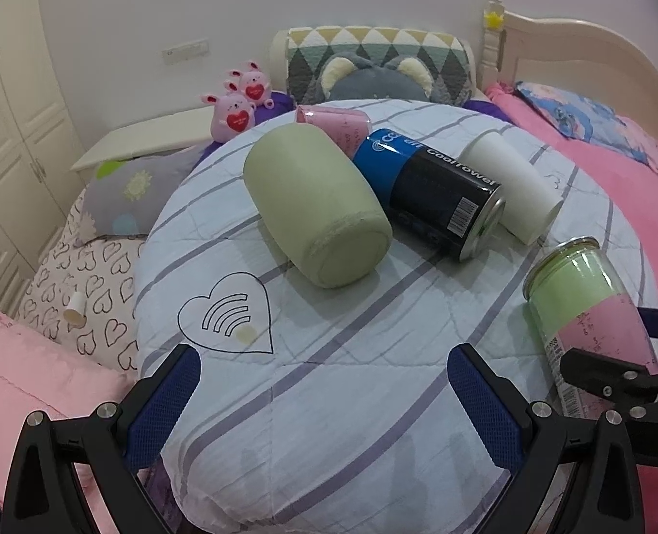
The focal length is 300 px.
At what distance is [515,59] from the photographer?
836 mm

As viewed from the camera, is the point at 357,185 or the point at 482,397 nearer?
the point at 482,397

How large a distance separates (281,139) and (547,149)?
0.391 m

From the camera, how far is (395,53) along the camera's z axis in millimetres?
816

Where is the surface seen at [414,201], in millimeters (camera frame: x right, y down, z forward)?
(59, -45, 197)

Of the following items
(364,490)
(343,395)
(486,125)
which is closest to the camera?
(364,490)

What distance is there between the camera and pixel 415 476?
11.7cm

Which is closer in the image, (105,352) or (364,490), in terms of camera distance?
(364,490)

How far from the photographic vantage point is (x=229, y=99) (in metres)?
0.588

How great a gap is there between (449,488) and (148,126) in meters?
1.602

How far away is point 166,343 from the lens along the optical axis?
17.2 centimetres

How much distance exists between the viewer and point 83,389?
359 millimetres

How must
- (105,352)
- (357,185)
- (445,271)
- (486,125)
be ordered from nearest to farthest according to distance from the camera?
(357,185) < (445,271) < (486,125) < (105,352)

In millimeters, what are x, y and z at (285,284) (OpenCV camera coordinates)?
(-29, 12, 199)

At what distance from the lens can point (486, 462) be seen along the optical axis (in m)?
0.116

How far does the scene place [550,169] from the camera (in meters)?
0.294

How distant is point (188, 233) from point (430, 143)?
28.9 centimetres

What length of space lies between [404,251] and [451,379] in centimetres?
12.2

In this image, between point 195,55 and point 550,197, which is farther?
point 195,55

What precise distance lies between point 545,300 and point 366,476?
138 millimetres

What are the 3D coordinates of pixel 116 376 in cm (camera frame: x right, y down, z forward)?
(-37.5, 19.8, 40.7)

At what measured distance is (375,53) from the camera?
0.822 m

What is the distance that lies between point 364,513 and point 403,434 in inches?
1.84
